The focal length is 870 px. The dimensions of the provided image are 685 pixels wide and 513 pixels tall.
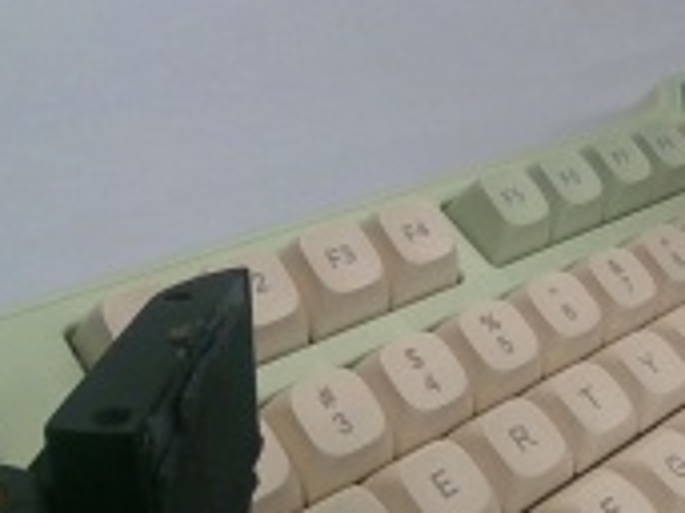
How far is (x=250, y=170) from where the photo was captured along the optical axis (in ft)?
0.781

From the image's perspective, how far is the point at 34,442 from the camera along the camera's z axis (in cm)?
13.2

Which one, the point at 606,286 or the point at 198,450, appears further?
the point at 606,286

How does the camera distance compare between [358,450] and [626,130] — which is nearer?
[358,450]

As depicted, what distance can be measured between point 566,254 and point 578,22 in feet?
0.629

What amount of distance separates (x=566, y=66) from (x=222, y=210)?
0.529 feet

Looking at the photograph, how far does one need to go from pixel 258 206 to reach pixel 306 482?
106 millimetres

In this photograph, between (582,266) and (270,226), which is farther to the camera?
(270,226)

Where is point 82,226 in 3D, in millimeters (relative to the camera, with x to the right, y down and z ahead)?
(-60, -7, 210)

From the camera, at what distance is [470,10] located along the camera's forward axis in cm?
33.8

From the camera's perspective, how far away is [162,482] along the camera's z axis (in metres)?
0.072

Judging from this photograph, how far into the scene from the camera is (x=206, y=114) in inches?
9.94

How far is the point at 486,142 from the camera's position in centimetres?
27.4

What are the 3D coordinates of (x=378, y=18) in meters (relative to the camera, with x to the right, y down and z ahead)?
(0.014, -0.084, 0.316)

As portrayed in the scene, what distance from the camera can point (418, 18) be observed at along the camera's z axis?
1.059 feet

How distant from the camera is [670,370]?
168 millimetres

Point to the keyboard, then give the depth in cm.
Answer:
(366, 250), 16.4 cm
